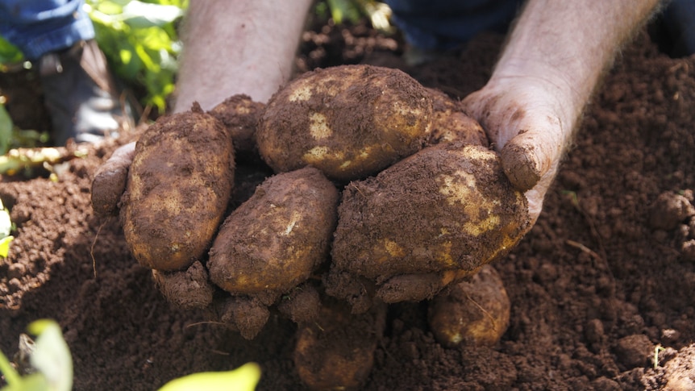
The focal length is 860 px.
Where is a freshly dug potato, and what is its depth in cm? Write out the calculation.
Location: (427, 222)
Edges: (332, 264), (511, 186)
Size in pixels = sqrt((511 - 332)^2 + (264 - 186)^2) = 195 px
Physical size: about 11.3 cm
Distance from the camera = focal length * physical size / size in pixels = 860 * 11.3 / 195 = 49.8 cm
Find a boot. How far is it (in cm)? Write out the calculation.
Location: (82, 95)
Edges: (62, 51), (102, 139)
Size in pixels = sqrt((102 - 62)^2 + (139 - 51)^2) = 97 px
Physical size: about 9.6 cm
Distance from the camera = focal length * physical size / size in pixels = 860 * 9.6 / 97 = 85.1 cm
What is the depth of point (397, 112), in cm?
51.0
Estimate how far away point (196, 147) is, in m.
0.53
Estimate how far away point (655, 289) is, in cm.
62.8
